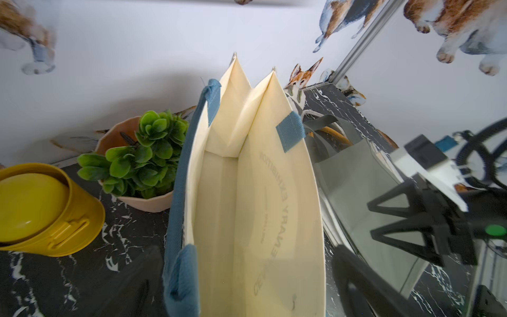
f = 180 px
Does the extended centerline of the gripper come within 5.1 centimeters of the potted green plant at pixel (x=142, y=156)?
no
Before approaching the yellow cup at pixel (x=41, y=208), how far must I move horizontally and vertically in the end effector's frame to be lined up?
23.2 centimeters to the left, 5.2 centimeters down
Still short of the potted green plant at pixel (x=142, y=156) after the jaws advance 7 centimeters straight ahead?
yes
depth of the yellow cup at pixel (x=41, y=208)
19.9 centimeters
